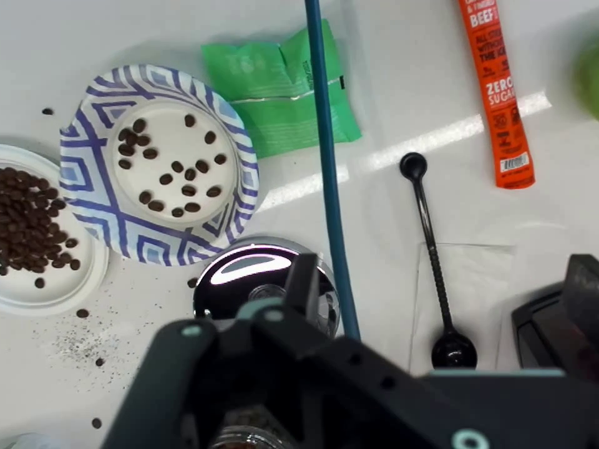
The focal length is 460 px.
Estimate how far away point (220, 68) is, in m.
0.332
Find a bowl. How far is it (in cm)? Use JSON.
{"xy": [85, 174], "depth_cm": 34.6}
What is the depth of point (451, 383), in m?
0.093
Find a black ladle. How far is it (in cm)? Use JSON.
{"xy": [437, 269], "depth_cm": 39.2}
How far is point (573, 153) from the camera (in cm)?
36.4
